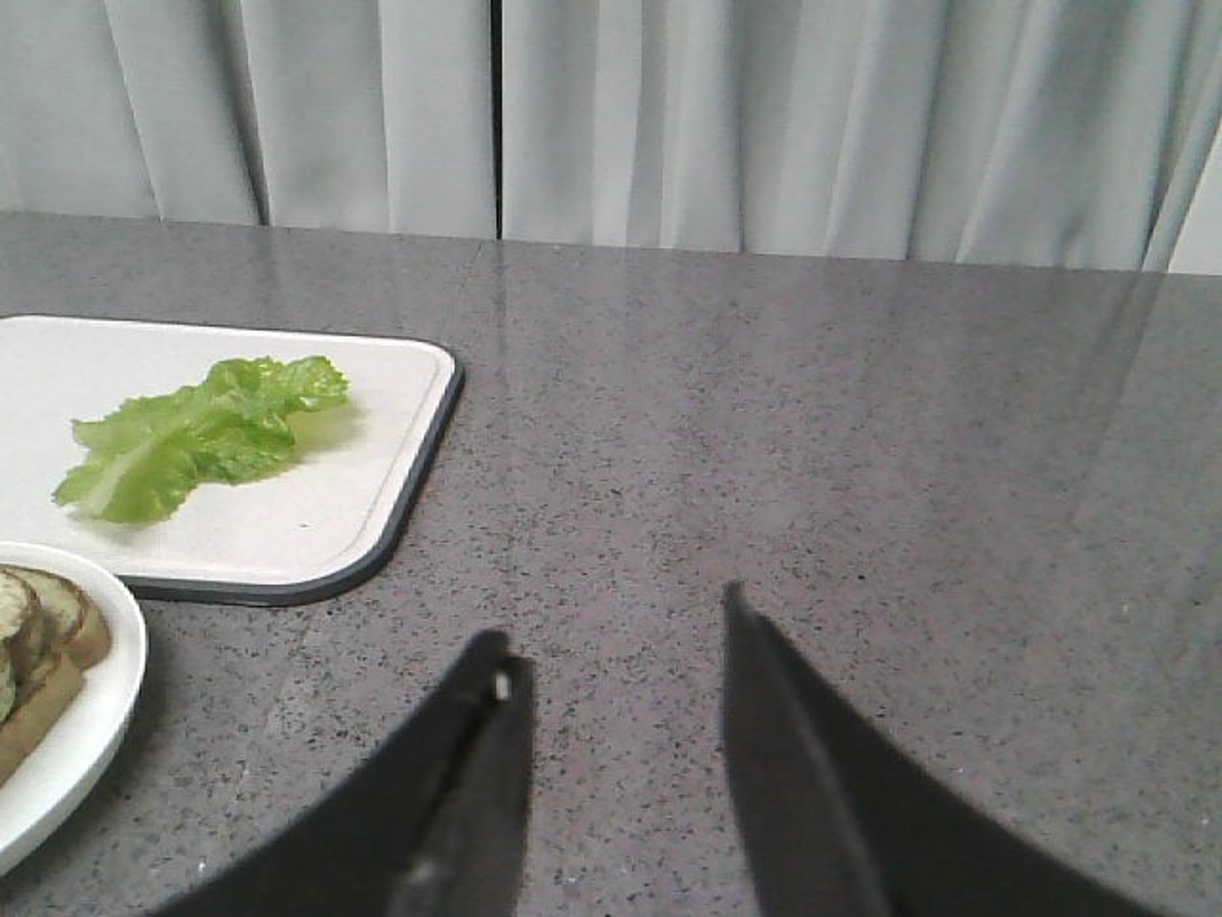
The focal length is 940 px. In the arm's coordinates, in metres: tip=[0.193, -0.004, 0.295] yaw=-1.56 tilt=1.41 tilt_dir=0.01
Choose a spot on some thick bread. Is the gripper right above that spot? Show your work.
Thick bread: pixel (79, 629)
Going straight down, the gripper lands: below the picture
Offset right in the picture ≈ -0.200 m
Offset up in the picture ≈ 0.184 m
Picture right, in the arm's axes = (cos(yaw), sin(yaw)) = (cos(-1.56), sin(-1.56)) = (0.011, -1.000)
Picture up, in the arm's axes = (-sin(yaw), cos(yaw)) = (1.000, 0.011)
Move = offset right · picture right + offset up · picture up = -0.200 · (0.011, -1.000) + 0.184 · (1.000, 0.011) = (0.182, 0.202) m
Target = tip + move = (0.193, -0.004) + (0.182, 0.202) = (0.375, 0.198) m
Length of the move = √(0.182² + 0.202²) = 0.272 m
Lined up (within 0.02 m)? 0.272 ≥ 0.02, so no
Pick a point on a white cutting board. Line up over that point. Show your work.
White cutting board: pixel (294, 535)
Going straight down, the gripper lands: below the picture
Offset right in the picture ≈ -0.145 m
Offset up in the picture ≈ 0.263 m
Picture right, in the arm's axes = (cos(yaw), sin(yaw)) = (cos(-1.56), sin(-1.56)) = (0.011, -1.000)
Picture up, in the arm's axes = (-sin(yaw), cos(yaw)) = (1.000, 0.011)
Move = offset right · picture right + offset up · picture up = -0.145 · (0.011, -1.000) + 0.263 · (1.000, 0.011) = (0.261, 0.148) m
Target = tip + move = (0.193, -0.004) + (0.261, 0.148) = (0.454, 0.144) m
Length of the move = √(0.261² + 0.148²) = 0.300 m
Lined up before the move (within 0.02 m)? 0.300 ≥ 0.02, so no
